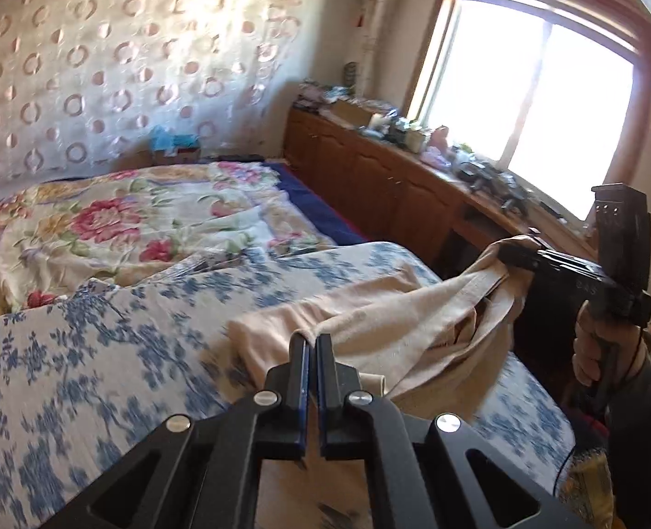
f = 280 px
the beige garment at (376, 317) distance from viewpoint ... 0.183 m
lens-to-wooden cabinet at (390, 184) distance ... 1.466 m
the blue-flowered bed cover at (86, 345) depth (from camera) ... 0.186 m
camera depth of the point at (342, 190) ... 1.760 m
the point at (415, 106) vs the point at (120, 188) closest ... the point at (120, 188)
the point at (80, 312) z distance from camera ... 0.206 m
